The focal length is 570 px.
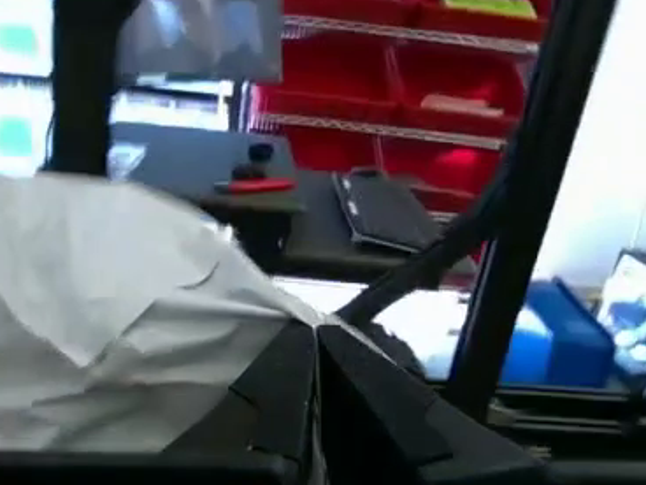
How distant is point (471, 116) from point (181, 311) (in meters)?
2.366

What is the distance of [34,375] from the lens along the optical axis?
11.0 centimetres

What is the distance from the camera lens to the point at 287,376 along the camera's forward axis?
78 millimetres

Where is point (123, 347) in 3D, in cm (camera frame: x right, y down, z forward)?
(-3.8, 2.0, 10.5)

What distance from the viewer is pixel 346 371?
3.25 inches

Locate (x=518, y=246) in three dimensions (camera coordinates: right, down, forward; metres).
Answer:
(0.167, 0.004, 0.511)

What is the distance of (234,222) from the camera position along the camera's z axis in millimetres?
952

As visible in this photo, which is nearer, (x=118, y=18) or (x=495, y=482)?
(x=495, y=482)

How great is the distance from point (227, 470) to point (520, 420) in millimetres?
596

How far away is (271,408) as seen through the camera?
2.72 inches

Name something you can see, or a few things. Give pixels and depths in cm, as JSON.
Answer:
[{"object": "crumpled white paper", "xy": [220, 311], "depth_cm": 10.7}]

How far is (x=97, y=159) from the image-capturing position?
430mm

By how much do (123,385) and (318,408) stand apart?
1.65 inches

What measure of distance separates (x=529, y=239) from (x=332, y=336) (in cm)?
44.6

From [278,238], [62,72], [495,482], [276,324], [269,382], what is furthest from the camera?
[278,238]

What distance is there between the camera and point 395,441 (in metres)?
0.063

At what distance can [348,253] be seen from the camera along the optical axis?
37.26 inches

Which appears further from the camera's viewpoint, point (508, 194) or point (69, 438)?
point (508, 194)
